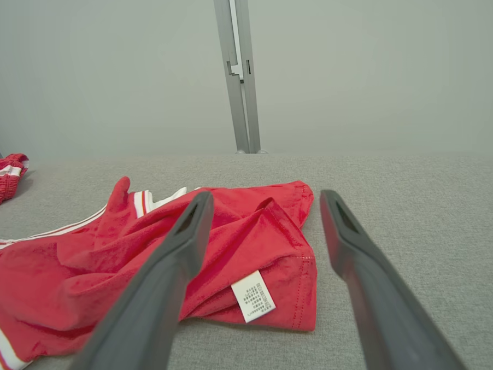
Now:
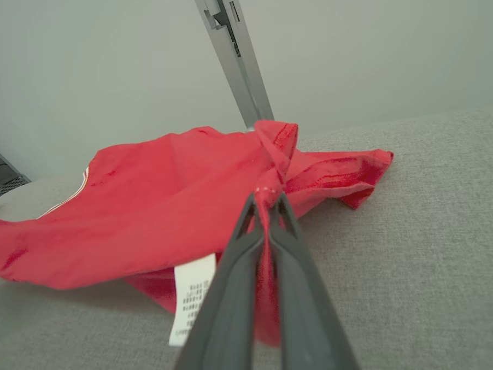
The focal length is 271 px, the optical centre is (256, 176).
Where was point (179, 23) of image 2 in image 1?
[205, 64]
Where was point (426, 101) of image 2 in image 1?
[366, 152]
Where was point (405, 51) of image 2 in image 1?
[355, 115]
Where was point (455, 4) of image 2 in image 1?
[388, 93]
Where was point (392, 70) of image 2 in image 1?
[346, 127]
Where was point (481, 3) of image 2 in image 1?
[403, 95]
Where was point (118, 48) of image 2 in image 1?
[149, 70]
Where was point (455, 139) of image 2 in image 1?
[376, 161]
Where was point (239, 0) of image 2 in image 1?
[253, 60]
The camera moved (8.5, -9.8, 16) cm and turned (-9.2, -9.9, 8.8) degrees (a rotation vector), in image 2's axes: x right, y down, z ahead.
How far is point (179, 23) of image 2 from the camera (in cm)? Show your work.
Same point in image 1: (205, 64)
Lens distortion: small
Without the rotation = (205, 64) rotated by (9.2, 9.9, -8.8) degrees = (229, 19)
Parallax in x = 229 - 179 = 50 px
Pixels from centre = 229 - 256 = -27 px
Depth = (focal length × move right - pixels from centre × move ahead) / parallax = (271 × 8.5 - (-27) × 16) / 50 = (2303.5 - (-432)) / 50 = 2735.5 / 50 = 54.7 cm
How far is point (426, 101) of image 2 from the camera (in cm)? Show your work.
Same point in image 1: (366, 152)
Lens distortion: small
Without the rotation = (366, 152) rotated by (9.2, 9.9, -8.8) degrees = (421, 80)
Parallax in y = 80 - 101 = -21 px
Pixels from centre = 80 - 176 = -96 px
Depth = (focal length × move down - pixels from centre × move ahead) / parallax = (271 × (-9.8) - (-96) × 16) / (-21) = (-2655.8 - (-1536)) / (-21) = -1119.8 / (-21) = 53.3 cm
